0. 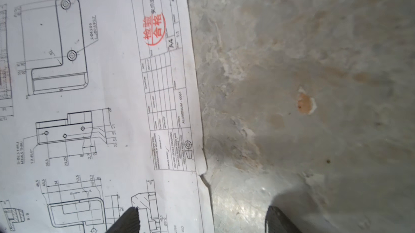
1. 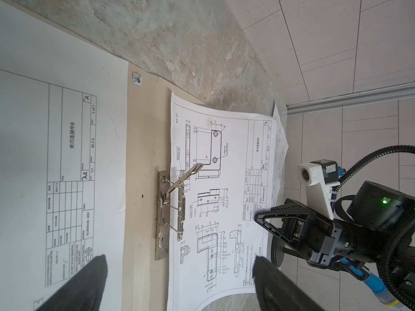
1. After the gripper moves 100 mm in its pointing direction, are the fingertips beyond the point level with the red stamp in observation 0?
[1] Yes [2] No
1
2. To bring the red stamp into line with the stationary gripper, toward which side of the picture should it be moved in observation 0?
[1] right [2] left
1
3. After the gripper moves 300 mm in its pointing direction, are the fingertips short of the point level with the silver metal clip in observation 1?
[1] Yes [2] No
2
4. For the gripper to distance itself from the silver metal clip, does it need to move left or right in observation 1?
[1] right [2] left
1
